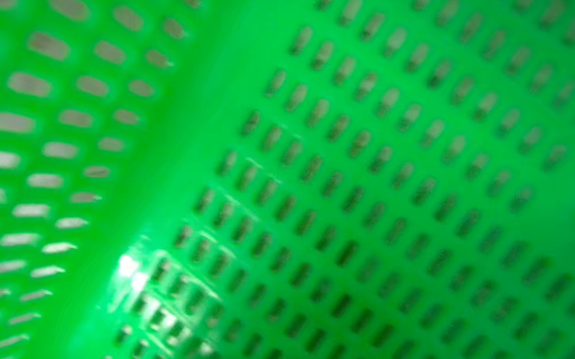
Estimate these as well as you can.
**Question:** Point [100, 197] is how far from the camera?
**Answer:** 9.3 cm

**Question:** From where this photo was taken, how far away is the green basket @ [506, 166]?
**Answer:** 9.6 cm

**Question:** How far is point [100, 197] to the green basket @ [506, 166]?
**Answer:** 9.8 cm

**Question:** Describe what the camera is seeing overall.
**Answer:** The view is a blurry close-up of bright green plastic, which looks like the inside of a basket or crate. Rows of small elongated slots cover its surfaces, with a smooth strip running between two slotted areas. Shiny highlights show near the lower left, and some slots let a pale greyish background show through.

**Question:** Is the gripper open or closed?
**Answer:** Can't tell; no gripper is visible.

